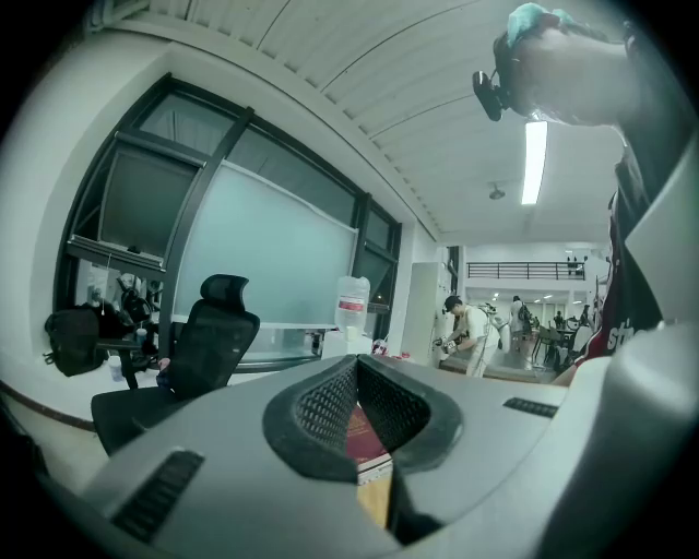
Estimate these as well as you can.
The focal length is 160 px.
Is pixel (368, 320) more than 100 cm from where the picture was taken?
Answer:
yes
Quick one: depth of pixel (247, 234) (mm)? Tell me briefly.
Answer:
The camera sees pixel (247, 234) at a depth of 1184 mm.
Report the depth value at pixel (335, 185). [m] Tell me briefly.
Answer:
The camera sees pixel (335, 185) at a depth of 1.935 m.
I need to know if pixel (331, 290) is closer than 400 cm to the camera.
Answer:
yes
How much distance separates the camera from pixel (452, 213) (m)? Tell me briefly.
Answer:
Looking through the camera, pixel (452, 213) is about 2.586 m away.
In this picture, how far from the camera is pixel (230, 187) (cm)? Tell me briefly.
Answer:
Pixel (230, 187) is at a depth of 104.5 cm.
